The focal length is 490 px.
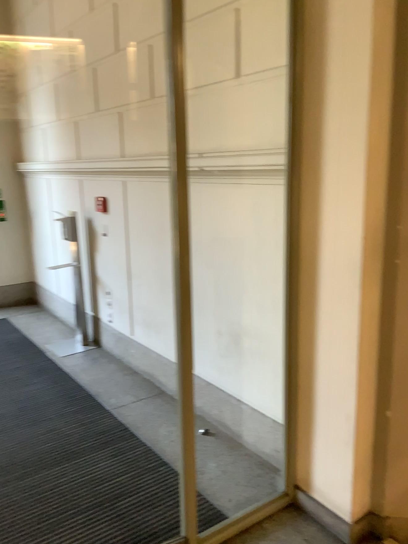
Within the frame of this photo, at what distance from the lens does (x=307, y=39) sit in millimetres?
2203

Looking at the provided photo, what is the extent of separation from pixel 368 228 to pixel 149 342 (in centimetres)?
229

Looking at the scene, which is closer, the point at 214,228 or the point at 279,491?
the point at 279,491

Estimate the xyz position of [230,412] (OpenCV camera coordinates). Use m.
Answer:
(0.17, 0.89, 3.17)

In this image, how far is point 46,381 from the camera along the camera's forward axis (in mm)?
4102

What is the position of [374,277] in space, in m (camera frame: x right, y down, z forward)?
(0.74, 0.02, 2.16)

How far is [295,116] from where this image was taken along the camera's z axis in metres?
2.24

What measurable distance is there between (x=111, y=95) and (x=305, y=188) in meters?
2.15

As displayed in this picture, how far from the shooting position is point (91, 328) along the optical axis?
4.86m

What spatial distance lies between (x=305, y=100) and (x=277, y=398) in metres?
1.61

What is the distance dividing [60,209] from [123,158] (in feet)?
4.13

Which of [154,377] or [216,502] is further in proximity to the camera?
[154,377]

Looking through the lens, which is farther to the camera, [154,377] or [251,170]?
[154,377]

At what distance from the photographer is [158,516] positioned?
2.54 metres

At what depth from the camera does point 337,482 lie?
2.38 m

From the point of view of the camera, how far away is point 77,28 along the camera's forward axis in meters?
4.46

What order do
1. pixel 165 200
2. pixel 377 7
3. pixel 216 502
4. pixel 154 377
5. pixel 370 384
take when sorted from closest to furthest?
pixel 377 7
pixel 370 384
pixel 216 502
pixel 165 200
pixel 154 377

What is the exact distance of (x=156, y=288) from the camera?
12.3 ft

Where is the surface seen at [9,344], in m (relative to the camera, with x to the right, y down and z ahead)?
(-1.93, 0.72, 4.91)

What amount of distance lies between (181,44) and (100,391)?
2.63m

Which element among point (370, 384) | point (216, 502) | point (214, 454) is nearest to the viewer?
point (370, 384)

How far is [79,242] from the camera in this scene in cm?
456

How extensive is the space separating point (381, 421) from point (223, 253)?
127 centimetres
